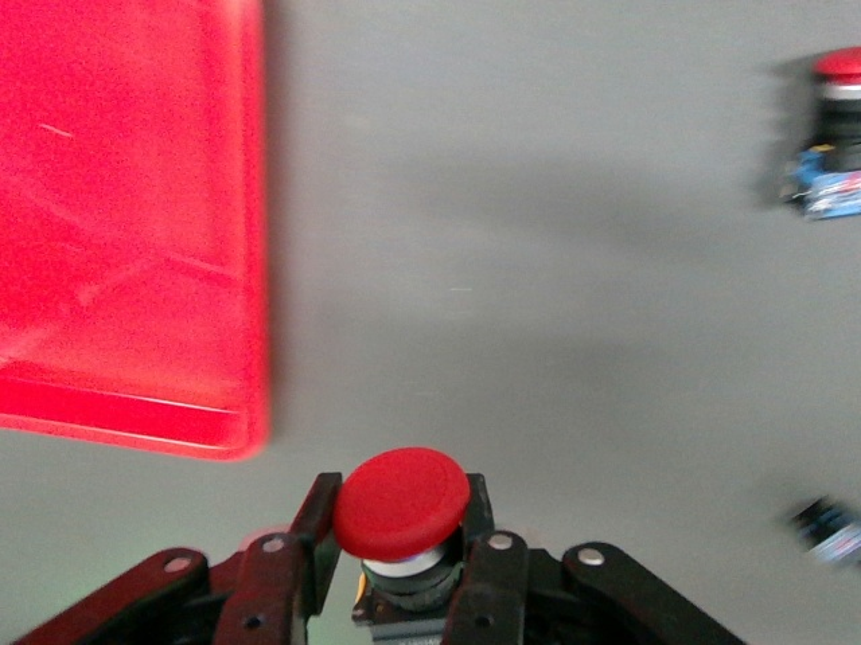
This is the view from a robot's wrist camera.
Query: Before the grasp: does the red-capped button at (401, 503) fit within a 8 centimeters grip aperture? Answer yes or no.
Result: yes
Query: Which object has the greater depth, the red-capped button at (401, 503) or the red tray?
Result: red tray
